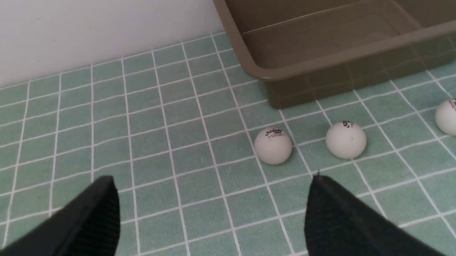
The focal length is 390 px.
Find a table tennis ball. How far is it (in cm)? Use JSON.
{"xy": [345, 138], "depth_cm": 40.0}
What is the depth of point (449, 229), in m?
0.358
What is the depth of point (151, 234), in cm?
39.9
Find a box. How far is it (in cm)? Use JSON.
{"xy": [347, 16], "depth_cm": 58.5}
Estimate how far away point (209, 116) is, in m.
0.497
